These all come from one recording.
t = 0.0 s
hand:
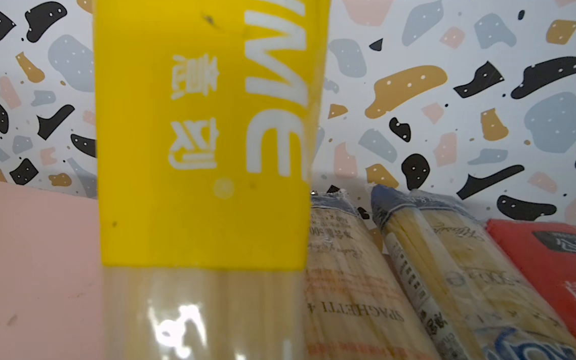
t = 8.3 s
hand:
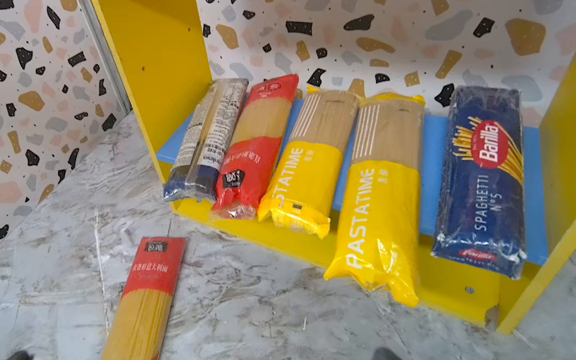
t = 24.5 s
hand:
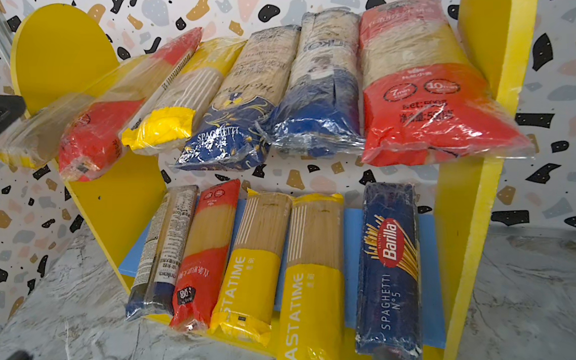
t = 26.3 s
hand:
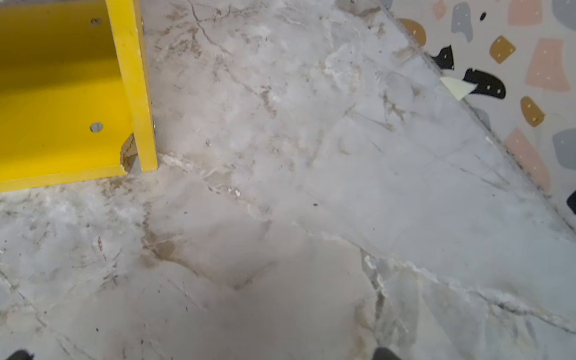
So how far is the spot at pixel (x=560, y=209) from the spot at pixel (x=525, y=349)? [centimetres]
The segment joining the spot at pixel (x=560, y=209) and the spot at pixel (x=525, y=349) has a length of 17.5 cm.

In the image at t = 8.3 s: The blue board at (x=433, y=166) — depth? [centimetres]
Along the camera's viewing axis, the blue board at (x=433, y=166) is 47.7 cm out.

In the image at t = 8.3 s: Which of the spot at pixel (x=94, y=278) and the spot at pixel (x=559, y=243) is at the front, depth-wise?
Checking the spot at pixel (x=94, y=278) against the spot at pixel (x=559, y=243), the one with less depth is the spot at pixel (x=559, y=243).

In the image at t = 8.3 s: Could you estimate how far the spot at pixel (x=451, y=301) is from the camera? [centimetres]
The camera is separated from the spot at pixel (x=451, y=301) by 50.5 cm.

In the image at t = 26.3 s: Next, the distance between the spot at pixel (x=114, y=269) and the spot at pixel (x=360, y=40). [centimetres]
Between the spot at pixel (x=114, y=269) and the spot at pixel (x=360, y=40), the distance is 30.5 cm.

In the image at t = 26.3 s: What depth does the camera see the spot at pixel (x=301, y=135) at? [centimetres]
The spot at pixel (x=301, y=135) lies at roughly 28.2 cm from the camera.

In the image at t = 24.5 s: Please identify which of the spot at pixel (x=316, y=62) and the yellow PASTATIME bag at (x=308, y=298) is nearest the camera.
Of the spot at pixel (x=316, y=62) and the yellow PASTATIME bag at (x=308, y=298), the camera is closer to the spot at pixel (x=316, y=62).

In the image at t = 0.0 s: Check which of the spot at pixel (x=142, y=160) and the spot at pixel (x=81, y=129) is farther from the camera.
For the spot at pixel (x=142, y=160) versus the spot at pixel (x=81, y=129), the deeper object is the spot at pixel (x=81, y=129).

